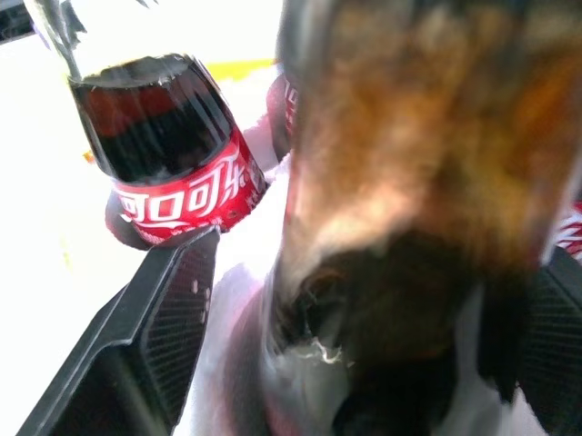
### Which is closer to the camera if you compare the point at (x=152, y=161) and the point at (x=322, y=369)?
the point at (x=322, y=369)

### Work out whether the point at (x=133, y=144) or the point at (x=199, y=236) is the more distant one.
the point at (x=133, y=144)

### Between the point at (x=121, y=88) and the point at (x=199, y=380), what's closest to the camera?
the point at (x=199, y=380)

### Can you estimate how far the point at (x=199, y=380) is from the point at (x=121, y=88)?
0.087 metres

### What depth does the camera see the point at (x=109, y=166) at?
0.124 metres

